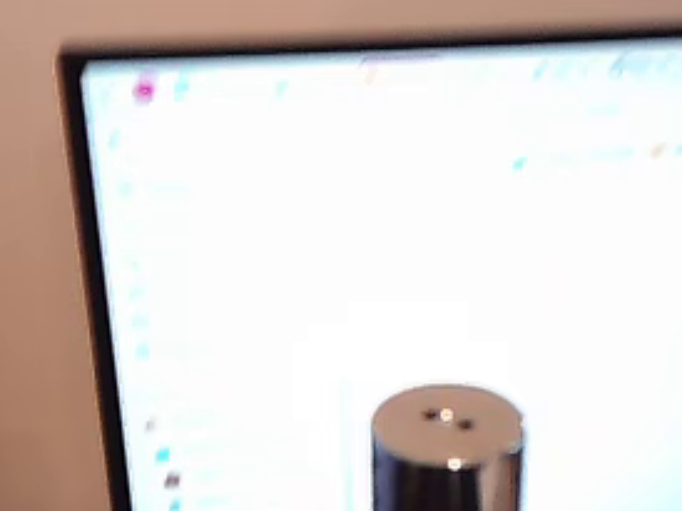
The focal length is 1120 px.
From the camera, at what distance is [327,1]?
1.419 ft

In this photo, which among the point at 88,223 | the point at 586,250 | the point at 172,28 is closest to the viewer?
the point at 88,223

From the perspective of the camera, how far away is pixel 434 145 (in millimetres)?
321

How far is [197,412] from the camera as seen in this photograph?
1.051 feet

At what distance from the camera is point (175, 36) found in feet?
1.375

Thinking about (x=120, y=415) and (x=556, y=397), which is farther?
(x=556, y=397)

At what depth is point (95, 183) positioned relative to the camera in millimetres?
300

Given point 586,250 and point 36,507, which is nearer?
point 586,250

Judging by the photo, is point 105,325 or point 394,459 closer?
point 394,459

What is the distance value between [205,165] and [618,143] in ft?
0.399

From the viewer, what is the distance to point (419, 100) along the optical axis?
0.317m

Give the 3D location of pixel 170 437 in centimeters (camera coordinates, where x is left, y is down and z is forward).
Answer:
(4.9, 5.2, 32.0)

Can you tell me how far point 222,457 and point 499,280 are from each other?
0.318ft

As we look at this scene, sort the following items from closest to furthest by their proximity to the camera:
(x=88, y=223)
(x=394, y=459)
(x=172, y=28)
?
(x=394, y=459)
(x=88, y=223)
(x=172, y=28)

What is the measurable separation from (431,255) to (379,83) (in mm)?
51

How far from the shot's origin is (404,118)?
0.317 metres

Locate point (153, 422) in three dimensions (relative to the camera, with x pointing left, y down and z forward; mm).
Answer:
(53, 47, 317)

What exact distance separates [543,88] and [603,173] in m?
0.032

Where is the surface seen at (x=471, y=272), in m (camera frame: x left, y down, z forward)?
(-0.039, 0.005, 0.333)

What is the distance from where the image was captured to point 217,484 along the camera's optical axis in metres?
0.327

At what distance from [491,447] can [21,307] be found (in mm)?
346

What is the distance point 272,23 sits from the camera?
1.406ft

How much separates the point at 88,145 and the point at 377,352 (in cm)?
9.8
